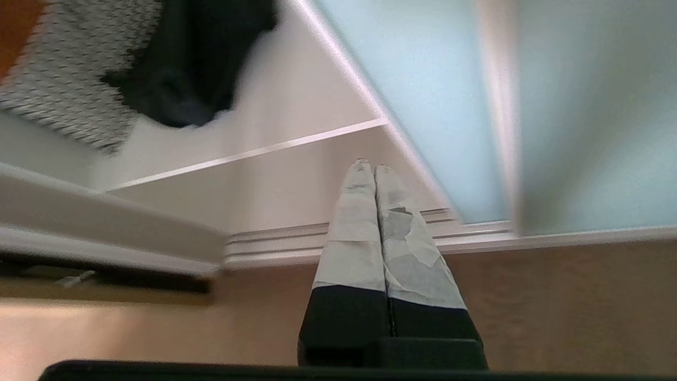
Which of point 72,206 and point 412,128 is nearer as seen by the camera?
point 412,128

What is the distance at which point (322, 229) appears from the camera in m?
1.00

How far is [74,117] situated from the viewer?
0.69 meters

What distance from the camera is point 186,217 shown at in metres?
0.93

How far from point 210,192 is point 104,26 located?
1.635ft

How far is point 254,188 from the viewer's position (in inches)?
46.31

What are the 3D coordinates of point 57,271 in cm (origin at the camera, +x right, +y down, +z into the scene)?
(-65.9, 18.4, 79.3)

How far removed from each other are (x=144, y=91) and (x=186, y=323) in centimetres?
91.9

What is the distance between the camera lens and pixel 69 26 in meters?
0.61

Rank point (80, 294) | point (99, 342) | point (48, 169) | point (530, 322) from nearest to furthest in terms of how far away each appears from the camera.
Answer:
point (48, 169) < point (530, 322) < point (80, 294) < point (99, 342)

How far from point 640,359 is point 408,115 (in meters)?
0.71

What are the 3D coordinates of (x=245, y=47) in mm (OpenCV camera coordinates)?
(-169, -258, 610)

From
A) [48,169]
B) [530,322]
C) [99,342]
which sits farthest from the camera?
[99,342]

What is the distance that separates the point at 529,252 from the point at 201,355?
1.03 metres

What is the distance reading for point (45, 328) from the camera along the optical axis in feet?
4.26

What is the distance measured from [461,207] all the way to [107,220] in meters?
0.76

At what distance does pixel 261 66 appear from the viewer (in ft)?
2.13

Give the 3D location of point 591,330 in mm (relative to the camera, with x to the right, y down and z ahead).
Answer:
(513, 283, 697)

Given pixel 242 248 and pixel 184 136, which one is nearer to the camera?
pixel 184 136

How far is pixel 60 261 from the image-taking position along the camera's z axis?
0.79 metres

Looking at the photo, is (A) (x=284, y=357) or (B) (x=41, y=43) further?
(A) (x=284, y=357)

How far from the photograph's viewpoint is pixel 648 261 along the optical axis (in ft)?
2.27

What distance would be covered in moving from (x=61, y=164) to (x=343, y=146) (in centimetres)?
69.3
